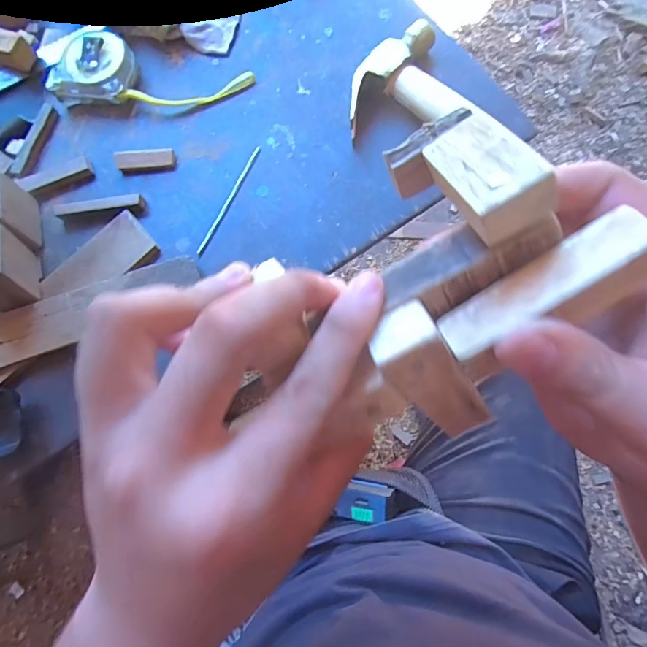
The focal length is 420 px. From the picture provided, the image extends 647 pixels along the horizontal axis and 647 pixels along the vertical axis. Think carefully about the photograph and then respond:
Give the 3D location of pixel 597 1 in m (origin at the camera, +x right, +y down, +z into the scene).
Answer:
(0.838, -0.983, 1.286)

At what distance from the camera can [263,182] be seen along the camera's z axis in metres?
0.379

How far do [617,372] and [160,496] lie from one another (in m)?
0.138

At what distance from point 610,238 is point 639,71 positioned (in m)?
1.586

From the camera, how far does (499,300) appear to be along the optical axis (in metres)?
0.136

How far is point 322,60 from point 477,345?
0.376 meters

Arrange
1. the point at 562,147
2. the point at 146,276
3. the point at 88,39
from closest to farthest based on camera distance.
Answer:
the point at 146,276 → the point at 88,39 → the point at 562,147

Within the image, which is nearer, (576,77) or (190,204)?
(190,204)

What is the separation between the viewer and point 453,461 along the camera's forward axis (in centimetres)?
49.5

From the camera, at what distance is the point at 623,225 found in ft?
0.412

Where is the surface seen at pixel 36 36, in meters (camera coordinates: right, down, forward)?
(-0.288, -0.288, 0.422)

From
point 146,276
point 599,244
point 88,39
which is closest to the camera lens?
point 599,244

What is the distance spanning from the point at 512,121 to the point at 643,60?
131.9cm

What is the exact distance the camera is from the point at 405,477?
50.4 centimetres

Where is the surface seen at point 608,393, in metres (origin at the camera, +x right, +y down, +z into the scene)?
(0.087, 0.021, 0.128)

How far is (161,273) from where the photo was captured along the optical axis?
34.9cm

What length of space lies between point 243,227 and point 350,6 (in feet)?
0.825

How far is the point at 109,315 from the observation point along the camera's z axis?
12.2 centimetres

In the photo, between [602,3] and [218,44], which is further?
[602,3]

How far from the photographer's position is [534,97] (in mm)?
1240

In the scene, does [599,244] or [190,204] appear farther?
[190,204]

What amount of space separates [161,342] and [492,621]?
0.919 feet

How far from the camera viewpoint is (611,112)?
1.221 metres
